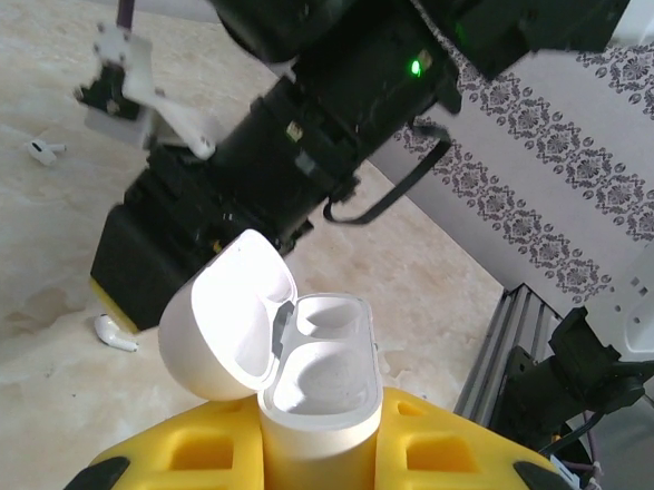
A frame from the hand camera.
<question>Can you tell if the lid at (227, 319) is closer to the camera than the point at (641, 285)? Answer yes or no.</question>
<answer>yes</answer>
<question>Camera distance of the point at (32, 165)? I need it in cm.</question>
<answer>35.4 cm</answer>
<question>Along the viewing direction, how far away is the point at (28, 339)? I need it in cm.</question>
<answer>26.0 cm</answer>
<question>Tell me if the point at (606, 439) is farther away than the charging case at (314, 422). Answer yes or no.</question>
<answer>yes</answer>
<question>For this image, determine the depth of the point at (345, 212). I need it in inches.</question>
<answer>23.6 in</answer>
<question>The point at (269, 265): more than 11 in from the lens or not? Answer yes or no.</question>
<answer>no</answer>
